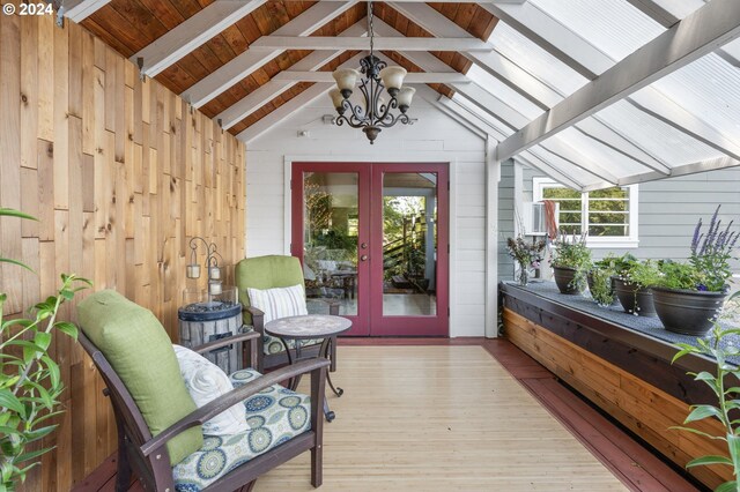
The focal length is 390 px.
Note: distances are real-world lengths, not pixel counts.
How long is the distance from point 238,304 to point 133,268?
2.58 feet

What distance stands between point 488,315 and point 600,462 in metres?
2.58

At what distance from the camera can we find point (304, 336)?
2715 millimetres

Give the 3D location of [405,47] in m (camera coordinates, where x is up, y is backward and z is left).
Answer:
(1.64, -3.22, -0.29)

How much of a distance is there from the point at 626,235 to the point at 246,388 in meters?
5.44

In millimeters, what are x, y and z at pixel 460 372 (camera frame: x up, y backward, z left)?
(-1192, -3664, -855)

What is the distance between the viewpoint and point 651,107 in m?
2.64

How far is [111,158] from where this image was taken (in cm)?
228

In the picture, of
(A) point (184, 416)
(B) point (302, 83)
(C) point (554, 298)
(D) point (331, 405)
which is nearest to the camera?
(A) point (184, 416)

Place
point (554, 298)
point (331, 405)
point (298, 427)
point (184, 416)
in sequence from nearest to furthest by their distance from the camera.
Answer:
point (184, 416)
point (298, 427)
point (331, 405)
point (554, 298)

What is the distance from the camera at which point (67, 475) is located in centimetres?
191

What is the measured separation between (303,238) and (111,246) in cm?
269

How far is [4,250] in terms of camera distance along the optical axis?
5.18ft

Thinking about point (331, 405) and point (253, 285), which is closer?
point (331, 405)

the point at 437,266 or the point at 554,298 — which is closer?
the point at 554,298

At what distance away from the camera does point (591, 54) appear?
2.41m

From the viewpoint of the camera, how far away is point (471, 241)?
4.82 metres

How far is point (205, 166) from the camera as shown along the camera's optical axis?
3619 mm

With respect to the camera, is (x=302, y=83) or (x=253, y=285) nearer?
(x=253, y=285)

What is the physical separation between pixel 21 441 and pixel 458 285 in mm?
4221

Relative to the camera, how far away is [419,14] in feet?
10.7

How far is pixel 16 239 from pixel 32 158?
369mm

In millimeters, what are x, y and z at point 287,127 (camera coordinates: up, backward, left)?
(1462, -4801, 1020)
